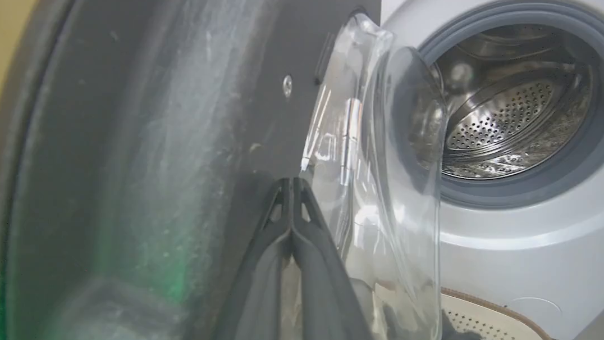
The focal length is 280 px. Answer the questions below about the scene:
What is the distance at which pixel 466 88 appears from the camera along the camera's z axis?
738 millimetres

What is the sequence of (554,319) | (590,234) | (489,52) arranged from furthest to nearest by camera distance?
(489,52), (554,319), (590,234)

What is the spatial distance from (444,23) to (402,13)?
0.062 meters

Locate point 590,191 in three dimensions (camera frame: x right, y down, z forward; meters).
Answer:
(0.466, 0.035, 0.427)

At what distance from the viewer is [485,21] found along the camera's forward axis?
0.371m

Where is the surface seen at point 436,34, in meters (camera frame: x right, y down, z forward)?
(0.197, -0.201, 0.401)

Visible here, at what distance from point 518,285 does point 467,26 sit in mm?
492

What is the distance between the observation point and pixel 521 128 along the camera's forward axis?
68.8 cm

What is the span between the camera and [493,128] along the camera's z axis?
2.371 ft

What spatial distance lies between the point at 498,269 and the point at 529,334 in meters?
0.118

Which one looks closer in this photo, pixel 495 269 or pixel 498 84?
pixel 495 269

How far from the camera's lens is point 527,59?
2.108 ft

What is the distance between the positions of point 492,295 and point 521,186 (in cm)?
24.6

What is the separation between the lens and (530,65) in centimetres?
64.1

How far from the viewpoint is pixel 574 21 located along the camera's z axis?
334mm

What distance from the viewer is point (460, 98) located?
755 mm

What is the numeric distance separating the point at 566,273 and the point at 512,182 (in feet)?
0.653

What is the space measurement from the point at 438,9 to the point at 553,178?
33.5cm

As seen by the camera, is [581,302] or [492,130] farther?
[492,130]

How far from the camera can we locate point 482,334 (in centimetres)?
53.7

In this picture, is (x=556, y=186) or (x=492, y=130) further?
(x=492, y=130)

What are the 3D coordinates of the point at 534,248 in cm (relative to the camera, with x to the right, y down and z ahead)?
(41.5, 14.0, 48.2)

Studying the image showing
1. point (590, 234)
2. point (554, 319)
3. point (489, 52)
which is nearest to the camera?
point (590, 234)
